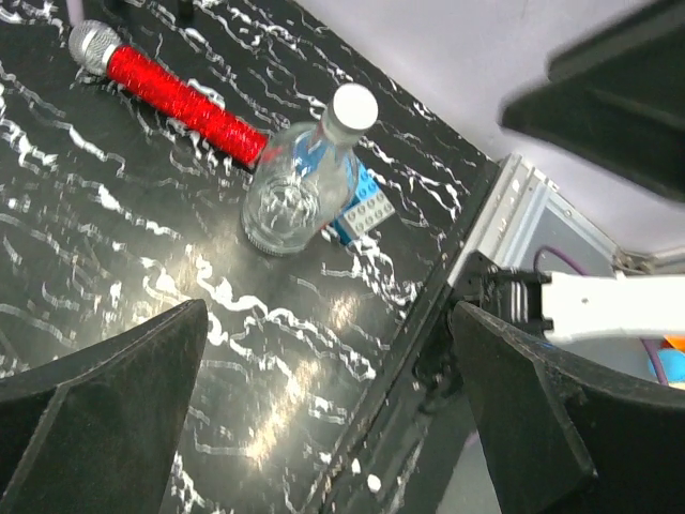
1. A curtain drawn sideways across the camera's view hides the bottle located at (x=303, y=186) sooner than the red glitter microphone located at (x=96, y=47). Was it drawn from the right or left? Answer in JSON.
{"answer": "right"}
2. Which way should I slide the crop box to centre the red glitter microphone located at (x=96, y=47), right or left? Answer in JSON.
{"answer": "left"}
